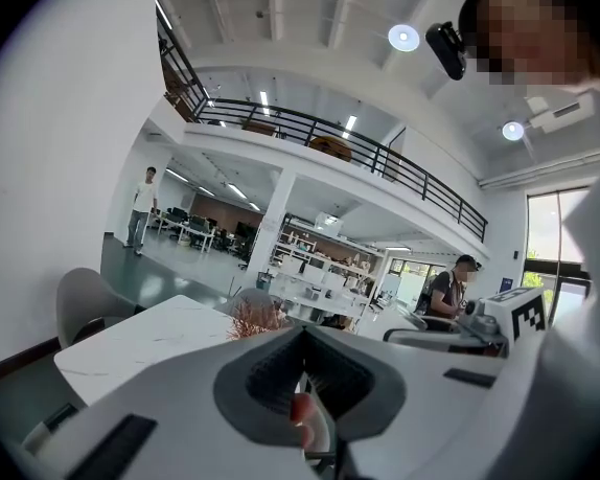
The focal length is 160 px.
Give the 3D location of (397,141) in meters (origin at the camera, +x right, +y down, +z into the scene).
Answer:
(2.559, -2.628, 3.430)

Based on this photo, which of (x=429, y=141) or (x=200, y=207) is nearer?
(x=429, y=141)

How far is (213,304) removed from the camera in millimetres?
2134

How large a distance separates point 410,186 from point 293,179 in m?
2.399

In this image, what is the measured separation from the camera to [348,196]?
2.667m

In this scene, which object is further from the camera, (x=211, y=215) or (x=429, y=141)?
(x=211, y=215)

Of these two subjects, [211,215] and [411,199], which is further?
[211,215]

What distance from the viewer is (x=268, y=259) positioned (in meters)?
2.559

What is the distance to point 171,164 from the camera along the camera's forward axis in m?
4.199

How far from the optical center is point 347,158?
2.966 metres

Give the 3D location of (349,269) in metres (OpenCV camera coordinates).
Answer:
(0.866, 0.508, 2.652)

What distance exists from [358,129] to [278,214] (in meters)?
4.572

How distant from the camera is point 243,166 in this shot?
354.7 centimetres

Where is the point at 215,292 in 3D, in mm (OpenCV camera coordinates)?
(-1519, 932, 2571)

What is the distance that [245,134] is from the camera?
2387mm

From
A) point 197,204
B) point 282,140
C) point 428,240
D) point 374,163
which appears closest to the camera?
point 282,140

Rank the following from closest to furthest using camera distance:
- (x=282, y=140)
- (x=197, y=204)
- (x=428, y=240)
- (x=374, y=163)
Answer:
(x=282, y=140)
(x=374, y=163)
(x=428, y=240)
(x=197, y=204)

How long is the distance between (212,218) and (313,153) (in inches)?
201.65

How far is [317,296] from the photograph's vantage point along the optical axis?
280.6 cm

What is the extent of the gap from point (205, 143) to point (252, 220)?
3.597 m

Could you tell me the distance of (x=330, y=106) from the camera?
4.239m

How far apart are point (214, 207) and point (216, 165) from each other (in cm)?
243.6

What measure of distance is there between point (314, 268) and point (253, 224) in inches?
155.40
